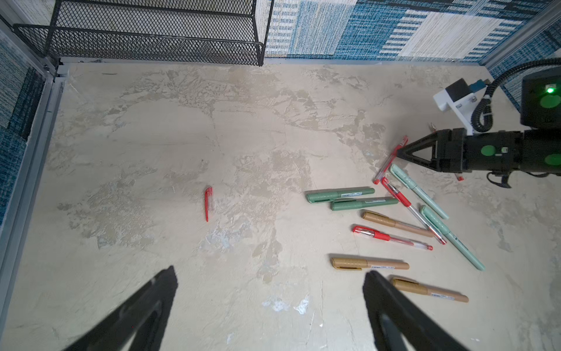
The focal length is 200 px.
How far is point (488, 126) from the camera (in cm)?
31.0
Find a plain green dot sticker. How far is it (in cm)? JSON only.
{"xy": [488, 150], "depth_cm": 29.7}
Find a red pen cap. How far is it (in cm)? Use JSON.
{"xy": [367, 230], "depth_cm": 33.9}
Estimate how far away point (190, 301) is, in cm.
26.7
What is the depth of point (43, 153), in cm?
31.0
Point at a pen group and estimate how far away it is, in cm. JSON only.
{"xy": [339, 198], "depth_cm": 35.6}
